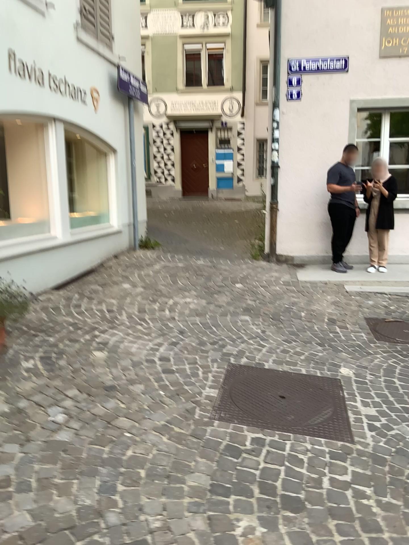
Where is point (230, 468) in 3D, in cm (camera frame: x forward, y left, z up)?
(227, -12, -98)

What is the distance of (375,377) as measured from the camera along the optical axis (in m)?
3.36

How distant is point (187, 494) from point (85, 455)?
56 cm

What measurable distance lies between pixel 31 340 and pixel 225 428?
1813mm

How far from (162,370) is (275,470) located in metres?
1.19

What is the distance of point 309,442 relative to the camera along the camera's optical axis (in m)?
2.50

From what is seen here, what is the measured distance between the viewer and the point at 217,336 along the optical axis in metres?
3.91

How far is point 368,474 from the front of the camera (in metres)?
2.30

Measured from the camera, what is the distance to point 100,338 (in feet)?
12.2

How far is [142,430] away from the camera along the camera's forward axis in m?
2.51

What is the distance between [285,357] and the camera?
360cm

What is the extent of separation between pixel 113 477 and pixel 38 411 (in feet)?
2.45

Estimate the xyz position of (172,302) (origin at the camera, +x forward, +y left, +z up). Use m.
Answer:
(4.74, 0.34, -0.33)

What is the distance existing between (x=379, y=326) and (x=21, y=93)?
4.18 meters

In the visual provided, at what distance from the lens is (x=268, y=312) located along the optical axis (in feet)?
15.0

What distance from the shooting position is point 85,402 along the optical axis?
2.75 m

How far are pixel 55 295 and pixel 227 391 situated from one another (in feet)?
8.26

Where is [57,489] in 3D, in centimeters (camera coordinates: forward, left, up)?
(203, 66, -97)
